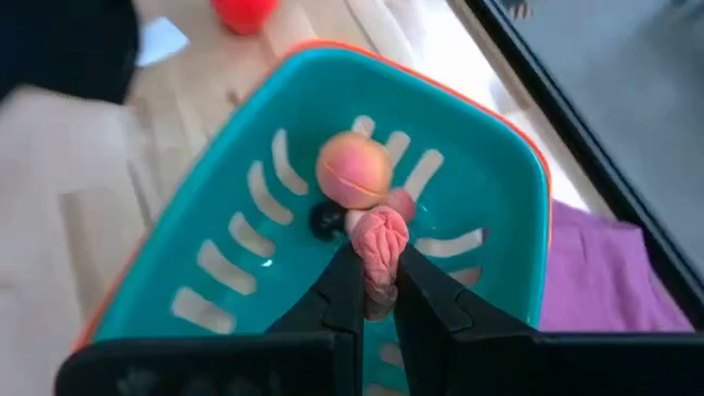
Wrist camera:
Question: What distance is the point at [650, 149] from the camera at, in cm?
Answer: 171.0 cm.

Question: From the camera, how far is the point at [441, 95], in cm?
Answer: 21.0 cm.

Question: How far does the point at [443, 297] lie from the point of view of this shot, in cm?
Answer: 7.2 cm.

